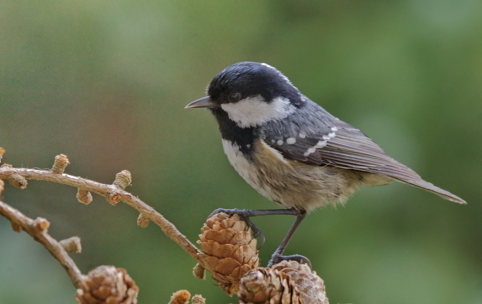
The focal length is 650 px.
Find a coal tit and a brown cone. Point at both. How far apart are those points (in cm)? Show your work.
Coal tit: pixel (295, 146), depth: about 28.3 cm
Brown cone: pixel (227, 250), depth: about 19.3 cm
Gap in the image plane: about 4.2 cm
Depth gap = 28.3 - 19.3 = 9.0 cm
Total distance = sqrt(gap in the image plane^2 + depth gap^2) = sqrt(4.2^2 + 9.0^2) = 9.9 cm
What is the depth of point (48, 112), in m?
0.316
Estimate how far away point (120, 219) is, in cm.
30.5
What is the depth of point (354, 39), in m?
0.317
